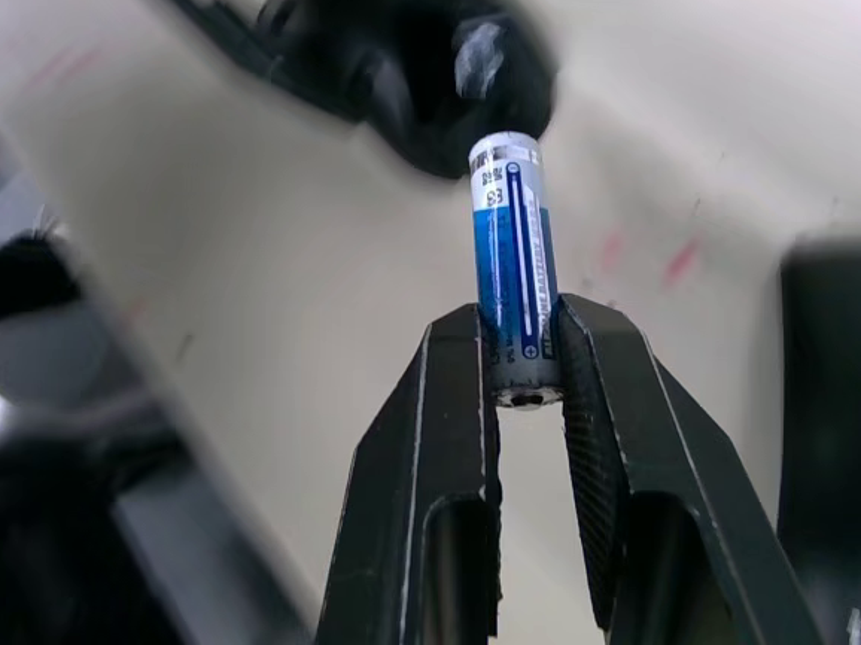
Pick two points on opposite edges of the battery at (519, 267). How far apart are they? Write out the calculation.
Actual span: about 1.3 cm
Endpoints: (475, 270), (553, 266)
Span in the image = sqrt((553 - 475)^2 + (270 - 266)^2) = 78 px
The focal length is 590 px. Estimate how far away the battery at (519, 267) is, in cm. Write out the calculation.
Depth = focal length * actual span / span in the image = 590 * 1.3 / 78 = 9.8 cm
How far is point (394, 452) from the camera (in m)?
0.064
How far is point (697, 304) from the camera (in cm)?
15.5
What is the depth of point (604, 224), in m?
0.167
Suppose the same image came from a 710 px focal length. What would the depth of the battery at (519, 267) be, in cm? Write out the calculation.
Depth = focal length * actual span / span in the image = 710 * 1.3 / 78 = 11.8 cm
